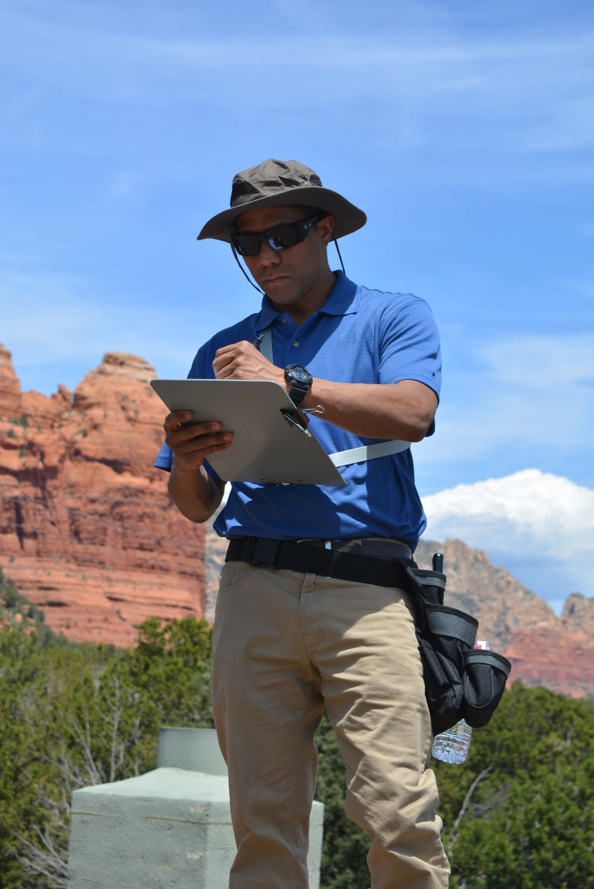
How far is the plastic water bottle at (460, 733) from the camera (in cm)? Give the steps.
Edges: (477, 640), (447, 763)
Real size ~ 37.5 cm
Size in the image = sqrt((477 - 447)**2 + (763 - 640)**2) = 127 px
Focal length ~ 1040 px
Depth = focal length * real size / size in the image = 1040 * 37.5 / 127 = 307.1 cm
